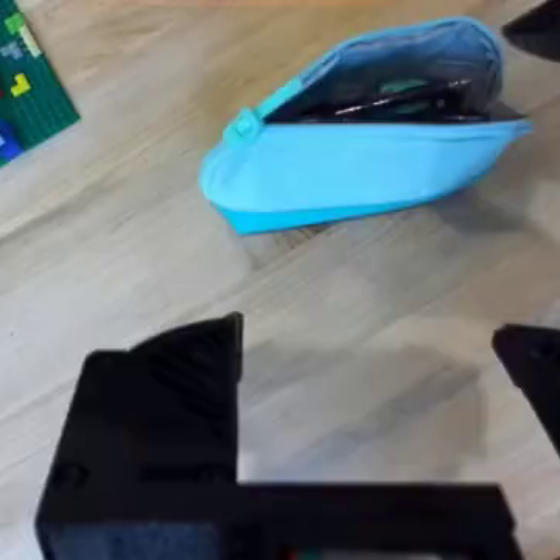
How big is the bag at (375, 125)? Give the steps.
Real span ~ 22.7 cm
Edge pixels: (205, 194), (500, 76)
Span in the image = sqrt((500 - 205)**2 + (194 - 76)**2) = 318 px
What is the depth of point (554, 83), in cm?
45.7
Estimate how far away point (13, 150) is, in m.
0.48
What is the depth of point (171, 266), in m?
0.46
